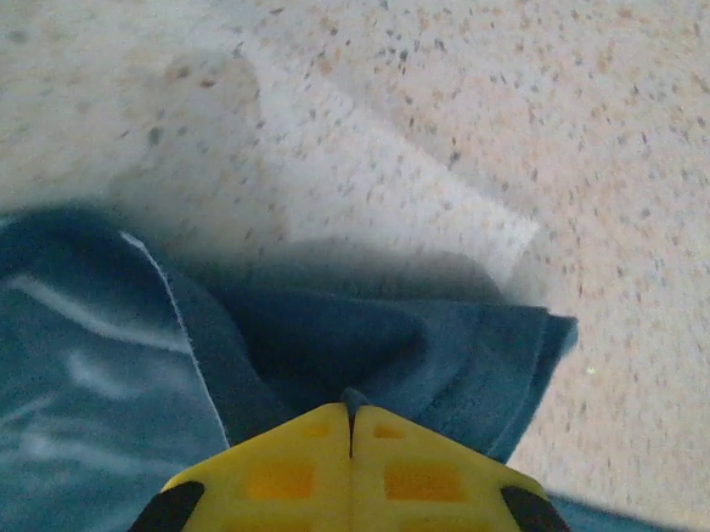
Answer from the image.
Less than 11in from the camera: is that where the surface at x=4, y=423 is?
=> yes
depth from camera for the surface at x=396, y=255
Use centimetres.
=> 17cm
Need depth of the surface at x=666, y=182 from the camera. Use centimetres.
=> 19cm
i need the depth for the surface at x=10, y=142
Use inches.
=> 5in
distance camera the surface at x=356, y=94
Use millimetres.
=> 144mm
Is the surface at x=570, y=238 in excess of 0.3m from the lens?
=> no
